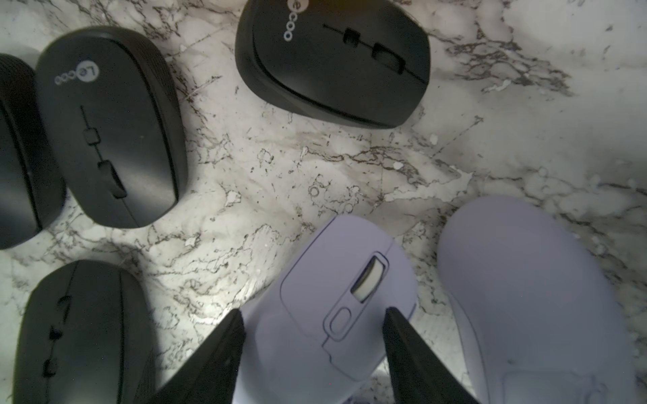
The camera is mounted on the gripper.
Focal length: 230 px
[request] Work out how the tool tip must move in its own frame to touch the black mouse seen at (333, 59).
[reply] Right 0.6 cm, up 9.4 cm, forward 4.8 cm
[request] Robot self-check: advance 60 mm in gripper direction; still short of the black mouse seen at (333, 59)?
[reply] Nope
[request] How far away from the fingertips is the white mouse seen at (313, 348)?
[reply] 1.0 cm
